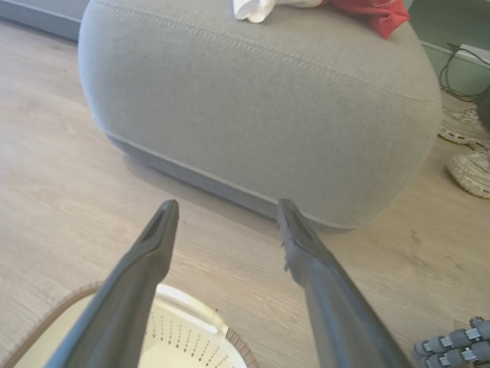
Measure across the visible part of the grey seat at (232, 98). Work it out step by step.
Physical size ≈ 55.5 cm
Edges: (79, 69), (435, 137)
Size in the image = sqrt((435 - 79)^2 + (137 - 69)^2) = 362 px
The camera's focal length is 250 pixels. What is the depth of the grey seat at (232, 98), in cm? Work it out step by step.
Distance from the camera = focal length * physical size / size in the image = 250 * 55.5 / 362 = 38.3 cm
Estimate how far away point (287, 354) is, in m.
0.395
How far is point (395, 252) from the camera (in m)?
0.562
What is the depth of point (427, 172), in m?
0.795
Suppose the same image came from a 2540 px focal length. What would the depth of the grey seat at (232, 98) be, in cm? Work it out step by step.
Distance from the camera = focal length * physical size / size in the image = 2540 * 55.5 / 362 = 389.4 cm
